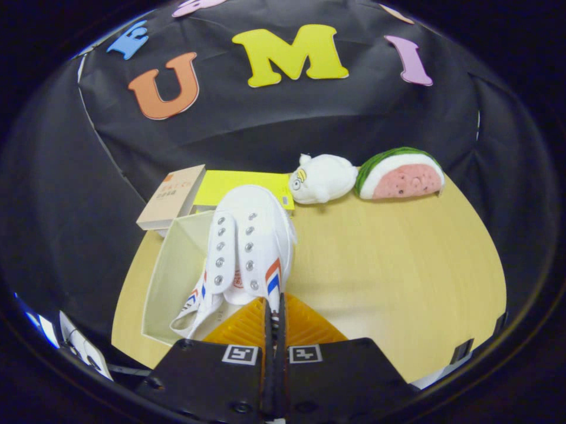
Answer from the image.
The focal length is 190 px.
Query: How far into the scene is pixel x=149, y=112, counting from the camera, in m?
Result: 0.444 m
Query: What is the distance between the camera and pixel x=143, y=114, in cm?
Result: 44.2 cm
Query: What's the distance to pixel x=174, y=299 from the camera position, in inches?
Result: 9.9 in
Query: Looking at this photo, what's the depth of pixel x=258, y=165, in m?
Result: 0.661 m
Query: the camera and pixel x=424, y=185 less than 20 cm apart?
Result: no
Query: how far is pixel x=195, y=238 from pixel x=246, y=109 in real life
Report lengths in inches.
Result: 18.1 in
